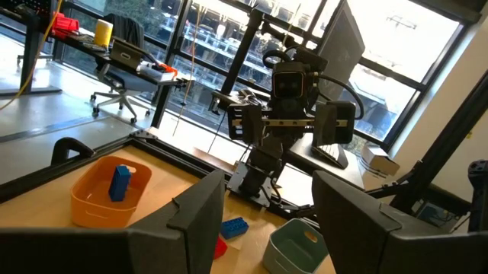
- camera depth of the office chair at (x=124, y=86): 284 cm
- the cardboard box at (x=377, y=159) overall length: 52 cm
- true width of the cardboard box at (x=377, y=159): 27 cm
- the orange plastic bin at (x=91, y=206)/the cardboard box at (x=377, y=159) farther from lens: the cardboard box
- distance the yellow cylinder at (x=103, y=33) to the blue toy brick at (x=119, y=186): 212 cm
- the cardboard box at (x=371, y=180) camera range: 317 cm
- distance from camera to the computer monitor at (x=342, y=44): 102 cm
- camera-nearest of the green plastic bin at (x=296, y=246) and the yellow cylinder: the green plastic bin
